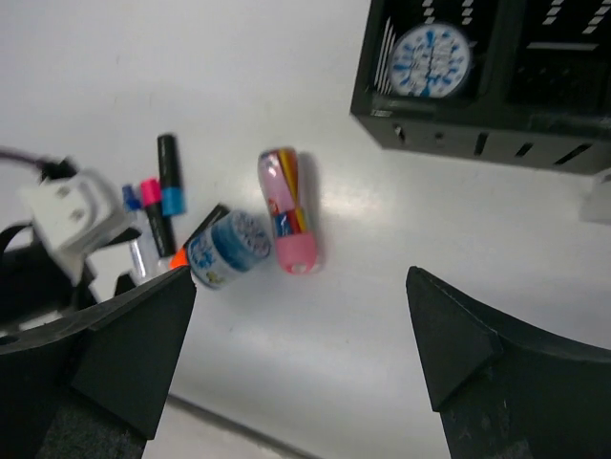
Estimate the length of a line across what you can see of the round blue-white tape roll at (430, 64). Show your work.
Real span ≈ 6.1 cm
Opposite edges: (389, 60), (471, 60)
Span in pixels = 471 − 389 = 82 px
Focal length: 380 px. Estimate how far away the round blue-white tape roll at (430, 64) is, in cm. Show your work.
Depth = focal length × real span / span in pixels = 380 × 6.1 / 82 = 28.3 cm
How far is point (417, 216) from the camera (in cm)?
38.0
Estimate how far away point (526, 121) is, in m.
0.23
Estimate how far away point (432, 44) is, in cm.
28.6
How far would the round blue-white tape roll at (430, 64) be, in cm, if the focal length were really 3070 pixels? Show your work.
Depth = focal length × real span / span in pixels = 3070 × 6.1 / 82 = 228.4 cm
